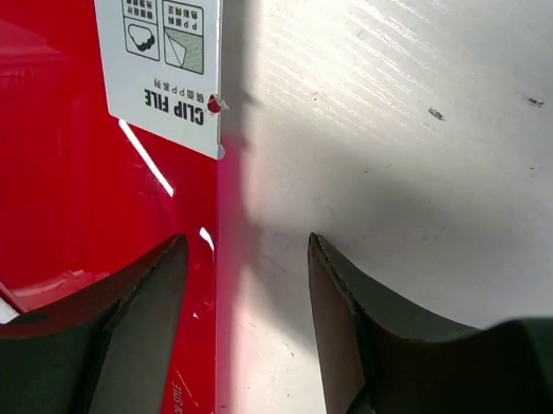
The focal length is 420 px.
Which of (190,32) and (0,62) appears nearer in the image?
(190,32)

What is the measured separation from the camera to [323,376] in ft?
0.394

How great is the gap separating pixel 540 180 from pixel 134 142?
0.457 ft

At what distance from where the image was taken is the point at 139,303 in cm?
9.3

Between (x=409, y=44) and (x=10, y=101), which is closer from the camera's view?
(x=409, y=44)

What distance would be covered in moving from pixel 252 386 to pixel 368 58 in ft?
0.584

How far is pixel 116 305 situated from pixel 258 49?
0.270ft

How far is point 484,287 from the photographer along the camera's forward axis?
0.126 m

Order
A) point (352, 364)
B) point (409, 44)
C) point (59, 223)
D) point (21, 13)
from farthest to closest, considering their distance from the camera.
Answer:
point (59, 223), point (21, 13), point (409, 44), point (352, 364)

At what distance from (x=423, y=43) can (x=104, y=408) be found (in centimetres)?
10.5

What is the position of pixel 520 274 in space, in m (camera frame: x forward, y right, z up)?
(0.118, 0.069, -0.019)

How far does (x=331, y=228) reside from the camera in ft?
0.468

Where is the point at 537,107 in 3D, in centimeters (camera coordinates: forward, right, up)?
(9.6, 6.1, 2.3)

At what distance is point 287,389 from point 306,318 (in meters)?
0.055

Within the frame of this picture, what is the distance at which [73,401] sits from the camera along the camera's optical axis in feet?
0.210

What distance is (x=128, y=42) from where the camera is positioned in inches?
5.16

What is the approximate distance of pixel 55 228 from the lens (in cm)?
23.7

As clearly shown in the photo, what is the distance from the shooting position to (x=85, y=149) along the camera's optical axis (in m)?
0.185

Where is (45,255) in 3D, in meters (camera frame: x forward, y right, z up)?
(0.260, -0.147, -0.031)

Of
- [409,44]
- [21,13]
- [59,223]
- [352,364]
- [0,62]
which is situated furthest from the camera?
[59,223]

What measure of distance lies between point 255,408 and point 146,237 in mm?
114

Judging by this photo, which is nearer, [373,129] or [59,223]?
[373,129]

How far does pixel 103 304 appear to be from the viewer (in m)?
0.083
